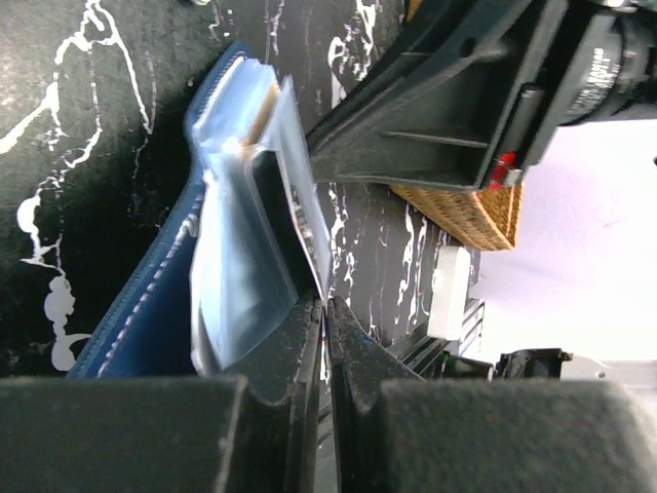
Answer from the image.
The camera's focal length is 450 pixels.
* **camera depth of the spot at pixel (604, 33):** 0.166 m
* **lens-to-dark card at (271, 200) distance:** 0.133 m
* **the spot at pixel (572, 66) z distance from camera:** 0.171 m
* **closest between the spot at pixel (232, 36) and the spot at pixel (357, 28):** the spot at pixel (232, 36)
